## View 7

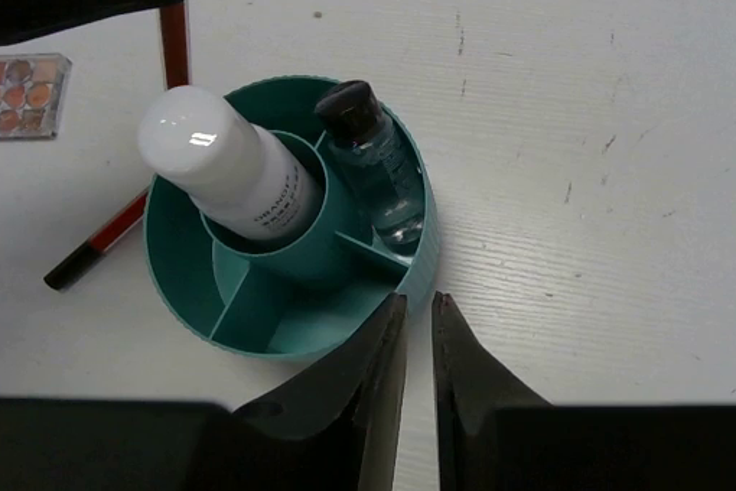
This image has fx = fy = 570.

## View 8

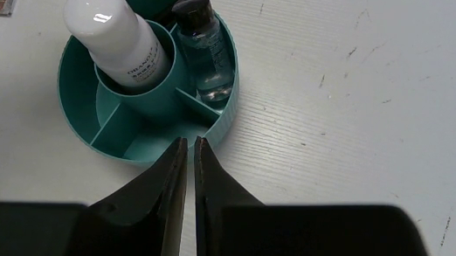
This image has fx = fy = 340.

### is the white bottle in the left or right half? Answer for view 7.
left

